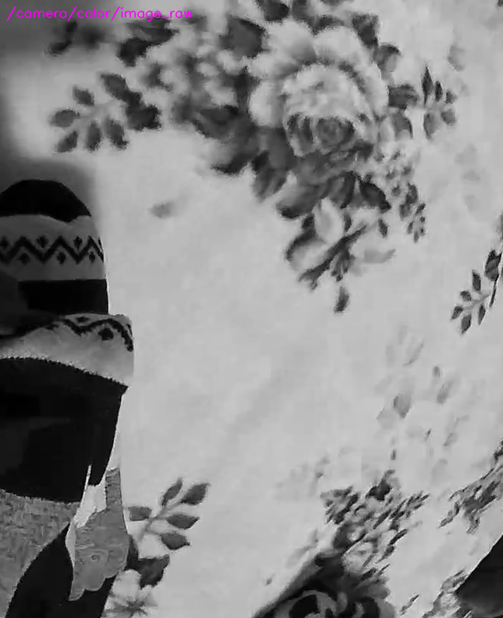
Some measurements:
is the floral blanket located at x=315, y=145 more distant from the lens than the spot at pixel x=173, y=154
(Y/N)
Y.
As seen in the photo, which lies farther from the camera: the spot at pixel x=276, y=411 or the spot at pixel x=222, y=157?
Looks like the spot at pixel x=276, y=411.
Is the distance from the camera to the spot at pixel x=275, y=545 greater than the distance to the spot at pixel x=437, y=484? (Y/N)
N.
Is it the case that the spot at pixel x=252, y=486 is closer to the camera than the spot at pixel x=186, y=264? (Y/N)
N.
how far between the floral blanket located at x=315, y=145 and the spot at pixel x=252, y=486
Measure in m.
Roughly 0.219m.
